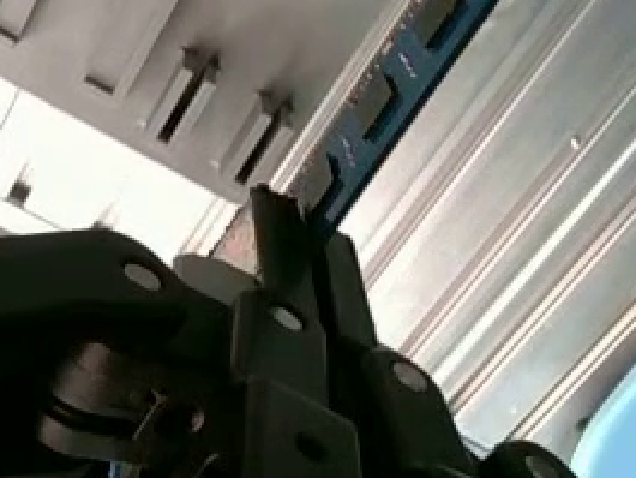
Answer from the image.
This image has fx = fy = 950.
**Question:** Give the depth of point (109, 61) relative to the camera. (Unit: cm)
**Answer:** 38.3 centimetres

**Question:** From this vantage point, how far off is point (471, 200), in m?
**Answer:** 0.437 metres

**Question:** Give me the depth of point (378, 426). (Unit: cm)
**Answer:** 12.0 centimetres

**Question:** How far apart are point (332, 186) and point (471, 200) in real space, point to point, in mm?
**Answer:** 281 millimetres

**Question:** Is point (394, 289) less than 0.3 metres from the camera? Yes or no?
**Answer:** No

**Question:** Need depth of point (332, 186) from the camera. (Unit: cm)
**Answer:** 16.4 centimetres

